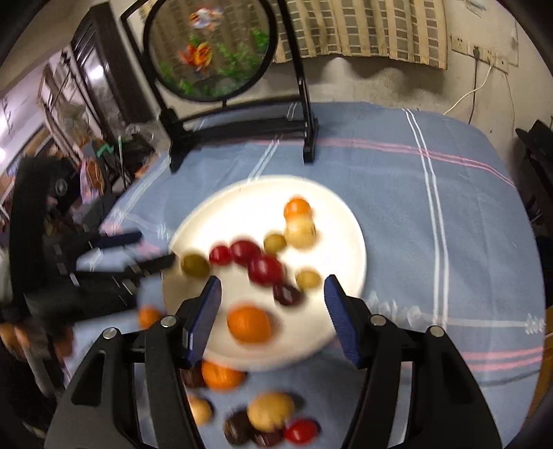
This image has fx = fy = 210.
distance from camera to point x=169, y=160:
51.8 centimeters
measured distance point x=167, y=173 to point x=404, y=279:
54.1 centimeters
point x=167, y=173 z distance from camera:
48.4 centimeters
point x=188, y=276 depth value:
24.9 centimeters
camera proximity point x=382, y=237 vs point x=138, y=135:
Point x=382, y=237
